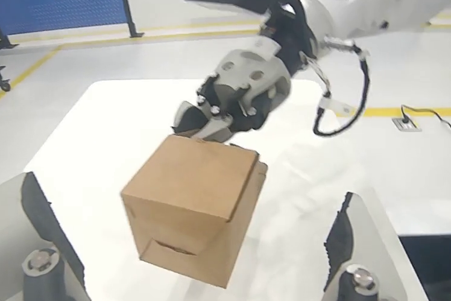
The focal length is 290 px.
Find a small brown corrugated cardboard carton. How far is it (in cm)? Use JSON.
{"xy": [189, 202], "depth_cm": 19.3}
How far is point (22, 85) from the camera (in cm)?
238.0
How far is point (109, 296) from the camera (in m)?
0.336
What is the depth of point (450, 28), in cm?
250.5
